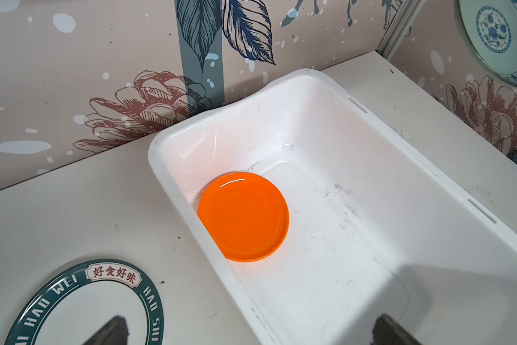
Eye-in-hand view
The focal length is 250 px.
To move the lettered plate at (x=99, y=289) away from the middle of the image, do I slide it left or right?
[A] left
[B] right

A

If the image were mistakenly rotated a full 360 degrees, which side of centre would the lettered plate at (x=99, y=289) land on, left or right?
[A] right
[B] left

B

